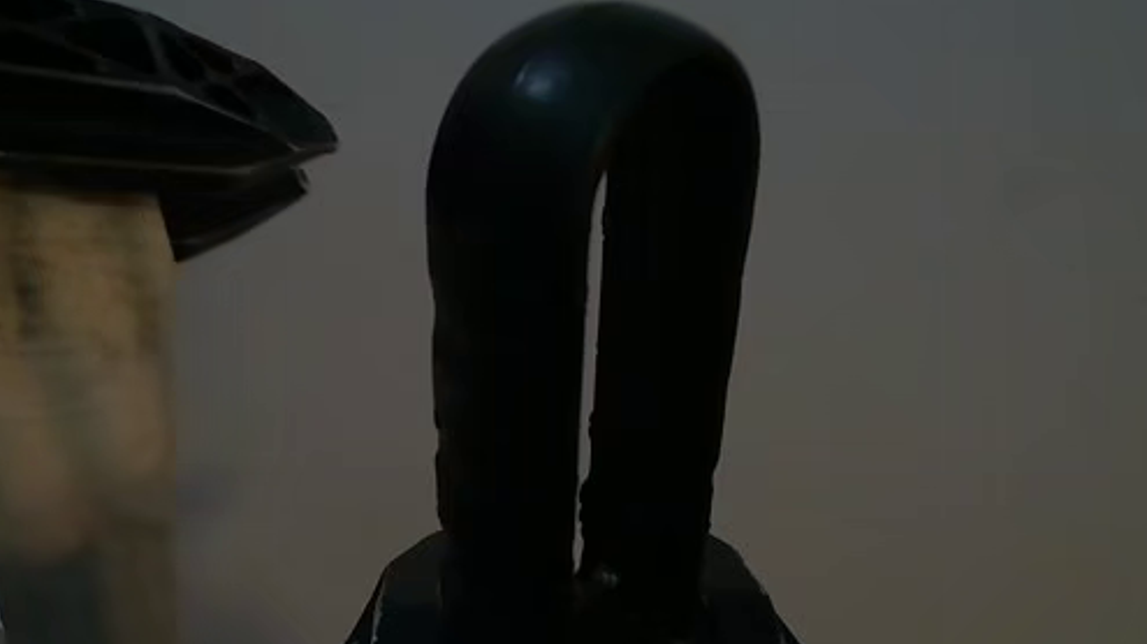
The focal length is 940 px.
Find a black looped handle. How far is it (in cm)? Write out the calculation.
Position in the image: (661, 137)
Opposite edges: (537, 600), (615, 5)
Size in the image = √((615 - 537)² + (600 - 5)²) = 600 px
Physical size ≈ 4.2 cm
Distance = focal length × physical size / size in the image = 940 × 4.2 / 600 = 6.6 cm
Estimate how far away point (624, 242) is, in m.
0.07
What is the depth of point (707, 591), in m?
0.08
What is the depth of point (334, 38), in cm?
34.6
